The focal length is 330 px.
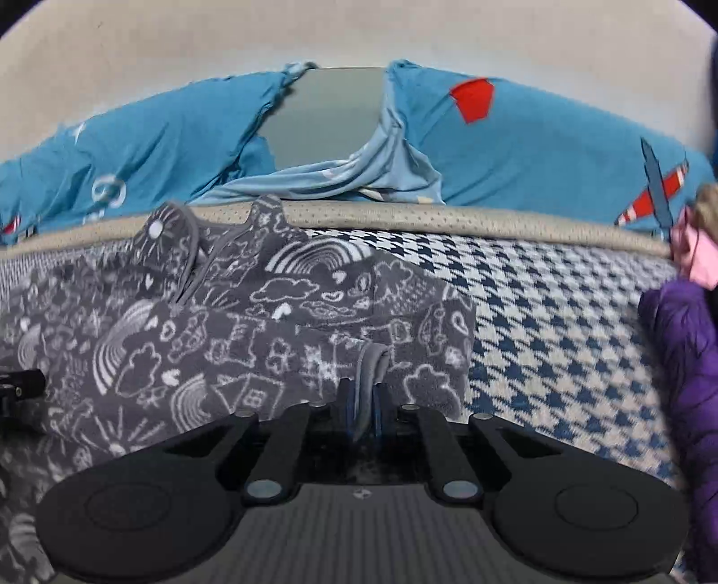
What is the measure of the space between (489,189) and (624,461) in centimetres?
30.0

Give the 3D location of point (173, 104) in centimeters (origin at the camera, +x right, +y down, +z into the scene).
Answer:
(-23.1, -25.6, 30.7)

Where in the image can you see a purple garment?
[682,382]

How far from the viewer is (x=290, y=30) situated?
31.5 centimetres

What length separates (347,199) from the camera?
34.2 cm

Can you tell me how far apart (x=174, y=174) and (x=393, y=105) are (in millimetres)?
268

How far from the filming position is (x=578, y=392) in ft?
0.594

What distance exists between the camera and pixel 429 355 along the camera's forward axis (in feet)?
0.563

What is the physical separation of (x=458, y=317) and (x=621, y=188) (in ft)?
1.172

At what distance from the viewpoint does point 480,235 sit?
1.077ft

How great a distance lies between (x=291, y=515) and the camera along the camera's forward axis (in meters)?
0.050

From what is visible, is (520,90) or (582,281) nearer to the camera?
(582,281)

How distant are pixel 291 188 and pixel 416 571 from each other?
341 mm

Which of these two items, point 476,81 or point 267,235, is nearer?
point 267,235

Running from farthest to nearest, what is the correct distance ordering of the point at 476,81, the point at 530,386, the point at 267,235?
1. the point at 476,81
2. the point at 267,235
3. the point at 530,386

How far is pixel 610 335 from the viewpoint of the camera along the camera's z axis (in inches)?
8.43

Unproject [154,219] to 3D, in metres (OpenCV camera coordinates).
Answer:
(-0.191, -0.086, 0.259)

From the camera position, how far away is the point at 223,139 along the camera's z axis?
12.49 inches
